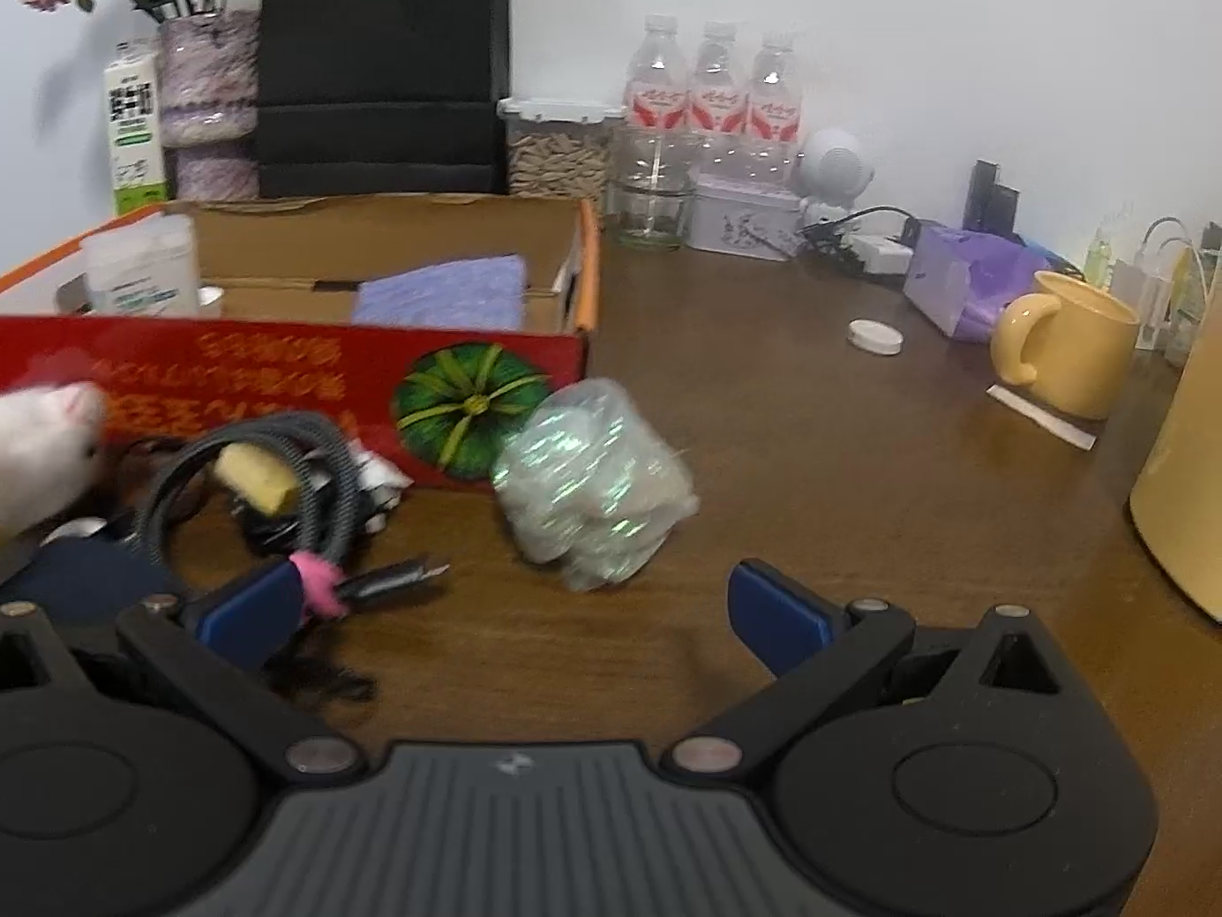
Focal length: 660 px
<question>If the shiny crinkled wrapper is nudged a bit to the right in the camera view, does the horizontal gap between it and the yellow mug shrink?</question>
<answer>yes</answer>
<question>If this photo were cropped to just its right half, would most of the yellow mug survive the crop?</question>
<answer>yes</answer>
